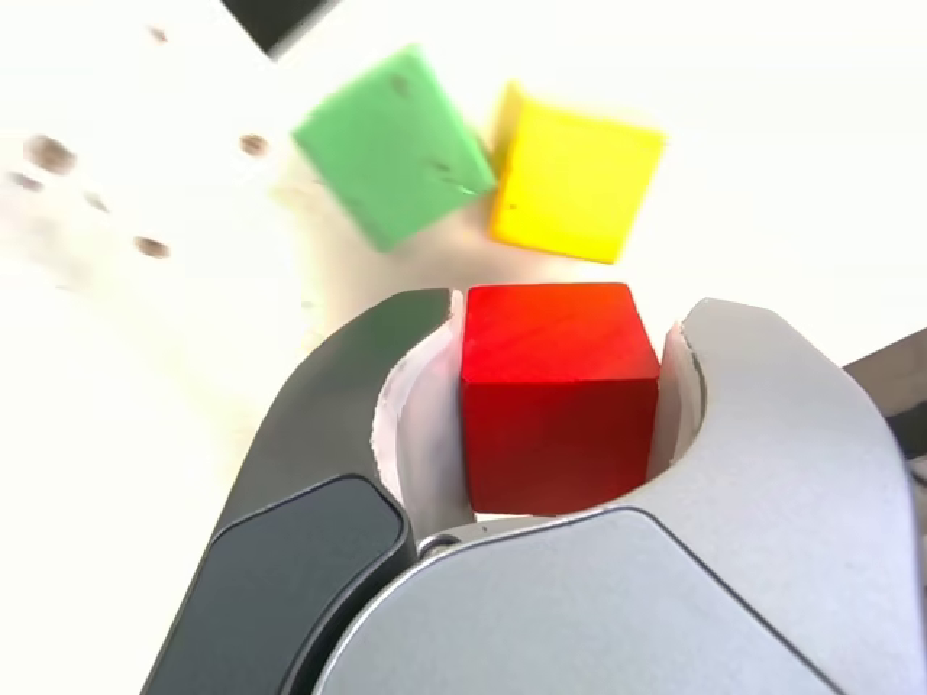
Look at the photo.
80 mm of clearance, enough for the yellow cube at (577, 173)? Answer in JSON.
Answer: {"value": true}
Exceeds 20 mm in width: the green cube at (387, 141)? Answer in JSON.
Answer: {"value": true}
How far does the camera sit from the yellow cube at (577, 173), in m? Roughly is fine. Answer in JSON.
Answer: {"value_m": 0.15}
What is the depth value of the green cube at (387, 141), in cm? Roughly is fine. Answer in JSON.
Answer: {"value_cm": 15}
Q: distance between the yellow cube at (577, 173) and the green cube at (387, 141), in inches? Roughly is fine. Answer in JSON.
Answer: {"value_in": 2}
